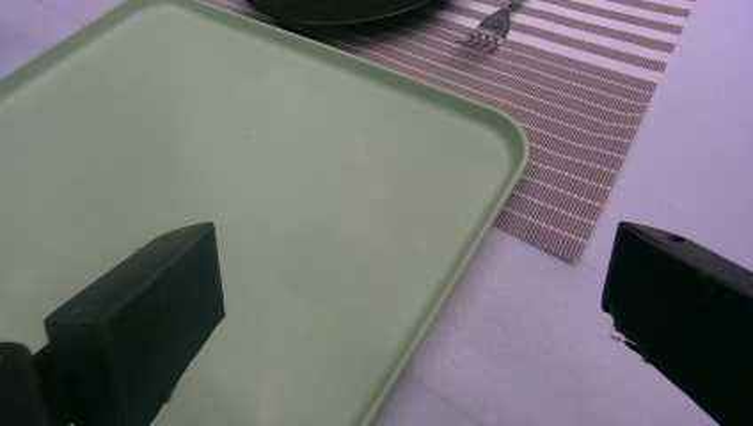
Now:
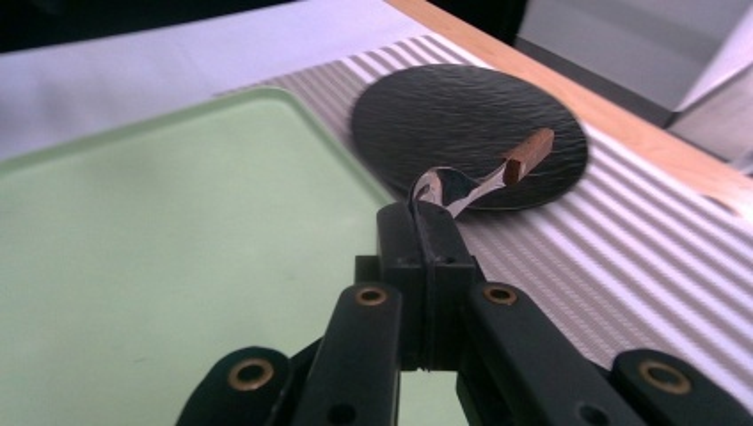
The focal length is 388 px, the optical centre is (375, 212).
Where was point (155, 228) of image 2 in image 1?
[94, 151]
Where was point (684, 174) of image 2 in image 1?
out of view
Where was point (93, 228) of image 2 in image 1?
[28, 175]
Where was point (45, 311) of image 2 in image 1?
[22, 253]
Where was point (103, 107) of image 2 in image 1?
out of view
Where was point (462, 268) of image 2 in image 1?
on the gripper
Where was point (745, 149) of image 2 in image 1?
out of view
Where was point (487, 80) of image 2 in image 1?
out of view
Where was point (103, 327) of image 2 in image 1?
[89, 241]
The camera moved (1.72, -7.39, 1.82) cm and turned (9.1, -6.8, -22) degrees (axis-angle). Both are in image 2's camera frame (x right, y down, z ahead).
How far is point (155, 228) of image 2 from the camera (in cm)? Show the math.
In image 1: (94, 151)
Lens distortion: small
Without the rotation = (94, 151) rotated by (-9.1, 6.8, 22) degrees = (192, 131)
Disparity in y = 131 − 228 = -97 px
Pixels from centre = 131 − 212 = -81 px
Depth = (focal length × move down − pixels from centre × move ahead) / disparity = (388 × (-7.39) − (-81) × 1.82) / (-97) = (-2867.32 − (-147.42)) / (-97) = -2719.9 / (-97) = 28.0 cm
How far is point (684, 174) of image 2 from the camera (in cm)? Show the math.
In image 1: out of view, so can't triangulate
Depth ≈ 35.5 cm
